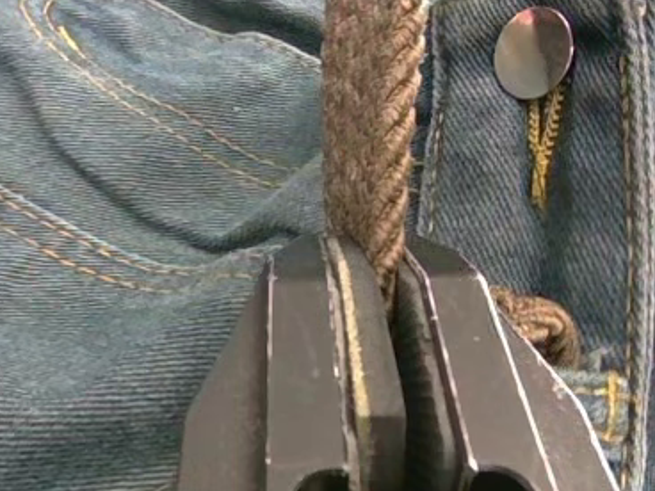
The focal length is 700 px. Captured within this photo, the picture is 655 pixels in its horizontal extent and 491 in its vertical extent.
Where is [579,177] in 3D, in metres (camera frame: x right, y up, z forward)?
(0.040, 0.011, 0.114)

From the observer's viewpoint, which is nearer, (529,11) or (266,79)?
(529,11)

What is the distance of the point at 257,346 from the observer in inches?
2.69

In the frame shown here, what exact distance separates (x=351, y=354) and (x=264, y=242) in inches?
3.60

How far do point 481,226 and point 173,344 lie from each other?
0.056 metres

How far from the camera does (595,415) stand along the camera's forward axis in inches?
3.73

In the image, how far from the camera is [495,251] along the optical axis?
4.68 inches

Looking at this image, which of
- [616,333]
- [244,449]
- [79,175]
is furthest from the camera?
[79,175]

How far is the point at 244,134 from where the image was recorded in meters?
0.181

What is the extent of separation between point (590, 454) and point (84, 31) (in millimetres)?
171

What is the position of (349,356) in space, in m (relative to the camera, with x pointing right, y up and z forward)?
(0.002, -0.010, 0.067)

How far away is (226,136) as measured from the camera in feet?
0.586

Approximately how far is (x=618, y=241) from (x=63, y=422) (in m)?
0.088

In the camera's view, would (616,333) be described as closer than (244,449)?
No

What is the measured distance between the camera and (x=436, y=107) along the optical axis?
0.426 ft

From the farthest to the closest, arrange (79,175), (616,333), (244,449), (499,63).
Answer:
(79,175), (499,63), (616,333), (244,449)

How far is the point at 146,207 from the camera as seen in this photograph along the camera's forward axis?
0.522ft

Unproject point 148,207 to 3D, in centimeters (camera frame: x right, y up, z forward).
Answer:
(-4.1, 0.9, 15.9)

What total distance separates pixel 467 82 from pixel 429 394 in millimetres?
79

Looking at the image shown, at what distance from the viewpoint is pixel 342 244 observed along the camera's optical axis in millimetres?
83

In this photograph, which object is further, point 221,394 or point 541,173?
point 541,173

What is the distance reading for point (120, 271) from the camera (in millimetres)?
147

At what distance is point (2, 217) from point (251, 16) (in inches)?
4.03
